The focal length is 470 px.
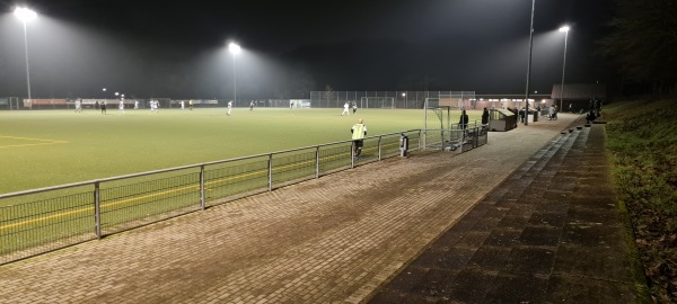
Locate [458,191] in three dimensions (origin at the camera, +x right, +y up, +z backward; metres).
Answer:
(2.78, -0.93, -10.84)

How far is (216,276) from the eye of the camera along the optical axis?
18.9 ft

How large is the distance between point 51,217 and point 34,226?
51 cm

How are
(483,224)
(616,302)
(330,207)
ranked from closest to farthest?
(616,302) → (483,224) → (330,207)

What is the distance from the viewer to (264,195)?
10.3 meters

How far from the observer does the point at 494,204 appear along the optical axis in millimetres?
9281

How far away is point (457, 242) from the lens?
6902 millimetres

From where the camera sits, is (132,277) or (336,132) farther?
(336,132)

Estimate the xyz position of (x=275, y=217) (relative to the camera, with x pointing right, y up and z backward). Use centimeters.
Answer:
(-114, -120, -855)

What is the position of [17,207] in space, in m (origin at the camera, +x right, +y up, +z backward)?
(-5.88, -1.02, -8.59)

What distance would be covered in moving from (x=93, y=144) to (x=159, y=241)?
48.5 ft

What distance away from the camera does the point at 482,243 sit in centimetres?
682

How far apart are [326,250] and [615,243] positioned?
4.07m

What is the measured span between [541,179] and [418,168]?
3692 millimetres

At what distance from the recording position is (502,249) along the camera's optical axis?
6547 mm

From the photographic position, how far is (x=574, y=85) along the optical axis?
78562 millimetres

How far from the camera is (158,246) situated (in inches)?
272

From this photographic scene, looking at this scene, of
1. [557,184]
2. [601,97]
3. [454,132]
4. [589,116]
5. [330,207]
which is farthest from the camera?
[601,97]

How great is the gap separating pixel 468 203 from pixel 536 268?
154 inches

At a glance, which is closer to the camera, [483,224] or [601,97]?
[483,224]

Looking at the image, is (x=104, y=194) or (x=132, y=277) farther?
(x=104, y=194)

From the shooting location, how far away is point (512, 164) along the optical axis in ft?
49.6

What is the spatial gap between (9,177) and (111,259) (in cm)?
798
